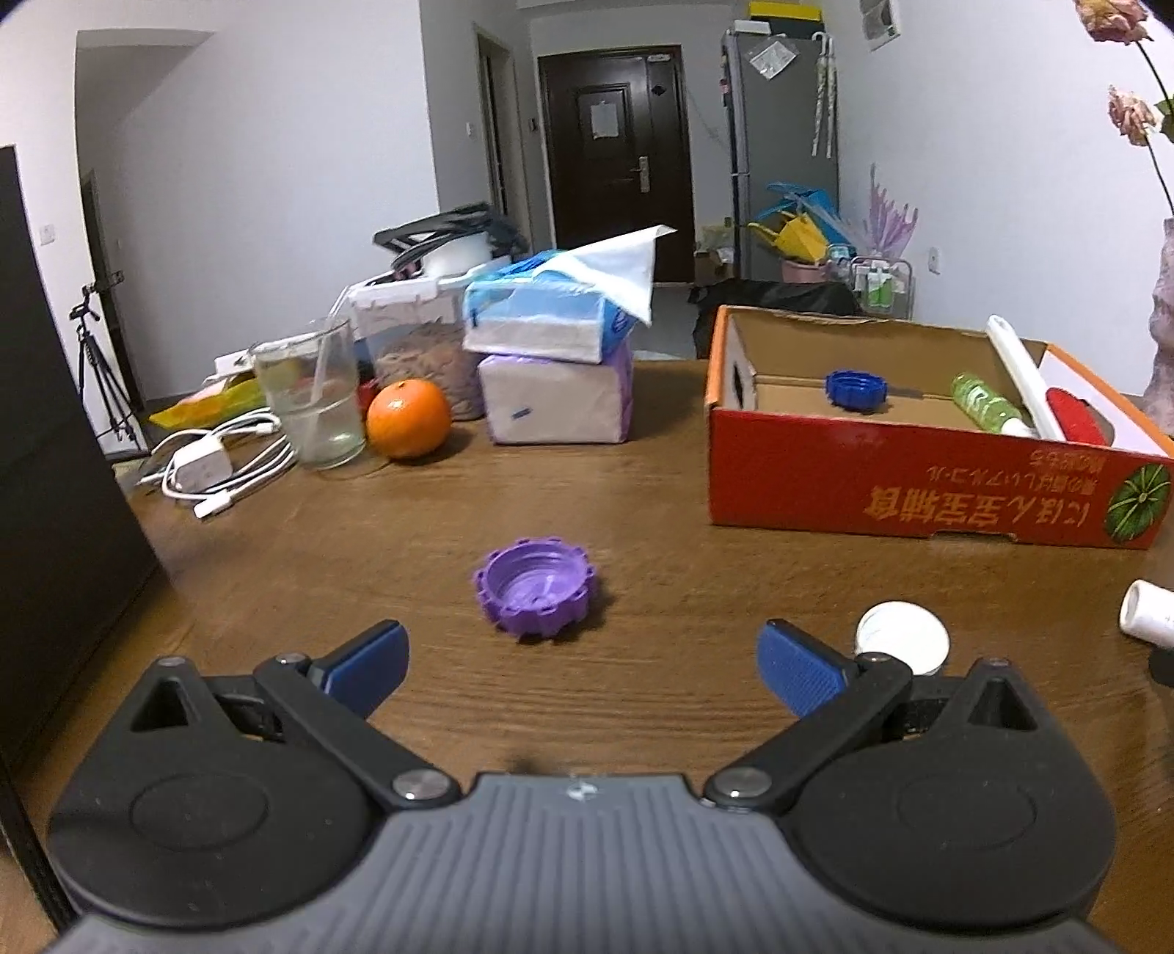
Q: How wide do my fingers need to spread to hold the purple cap located at <534, 591>? [millimetres]
A: About 53 mm
Q: Find which of the white cap located at <903, 637> and the purple cap located at <534, 591> lies farther from the camera.
A: The purple cap
